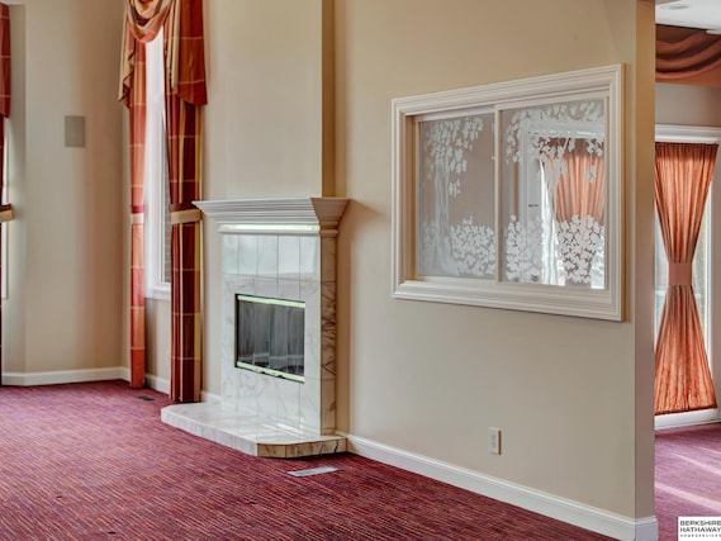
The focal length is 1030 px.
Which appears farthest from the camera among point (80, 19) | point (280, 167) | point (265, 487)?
point (80, 19)

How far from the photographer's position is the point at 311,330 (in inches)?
242

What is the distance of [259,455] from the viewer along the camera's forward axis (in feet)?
19.3

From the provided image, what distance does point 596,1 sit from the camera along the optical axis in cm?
440

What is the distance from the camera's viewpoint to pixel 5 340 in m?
8.54

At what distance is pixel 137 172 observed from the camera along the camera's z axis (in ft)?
27.4

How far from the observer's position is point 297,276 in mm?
6264

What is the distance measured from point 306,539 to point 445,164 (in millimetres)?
2077

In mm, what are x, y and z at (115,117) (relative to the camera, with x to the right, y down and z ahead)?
(-2080, -1304, 8793)

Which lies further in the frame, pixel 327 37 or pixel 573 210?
pixel 327 37

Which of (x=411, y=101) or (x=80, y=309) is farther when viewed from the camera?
(x=80, y=309)

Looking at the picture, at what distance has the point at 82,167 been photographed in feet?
28.5

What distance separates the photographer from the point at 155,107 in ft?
27.2

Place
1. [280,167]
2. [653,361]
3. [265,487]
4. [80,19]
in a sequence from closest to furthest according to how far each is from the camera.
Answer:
[653,361] → [265,487] → [280,167] → [80,19]

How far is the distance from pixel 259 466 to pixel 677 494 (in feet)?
7.21

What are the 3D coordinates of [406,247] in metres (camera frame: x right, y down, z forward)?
(0.25, -0.12, 5.56)

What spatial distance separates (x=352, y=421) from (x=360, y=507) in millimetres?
1170

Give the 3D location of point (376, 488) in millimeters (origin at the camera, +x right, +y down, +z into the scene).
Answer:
(83, 1096, 5195)

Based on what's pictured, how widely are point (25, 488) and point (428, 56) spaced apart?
9.87 ft

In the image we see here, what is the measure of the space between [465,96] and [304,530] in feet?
7.26

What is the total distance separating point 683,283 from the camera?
684cm

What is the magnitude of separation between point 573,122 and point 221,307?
3450 mm

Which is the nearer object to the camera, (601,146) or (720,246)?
(601,146)
